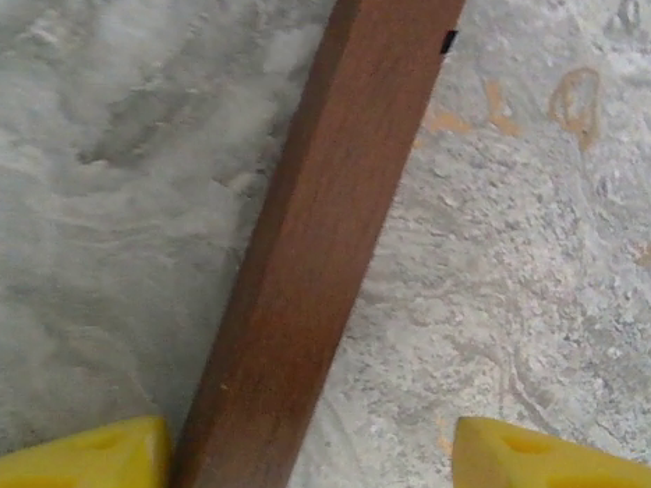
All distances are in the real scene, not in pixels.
What's the spatial distance between the spot at column 416, row 158 and the spot at column 583, row 99? It's about 4.0 cm.
Let me know the depth of the wooden bar @ column 340, row 186. Don't guess: give "missing" if it isn't shown. The depth is 8.8 cm.
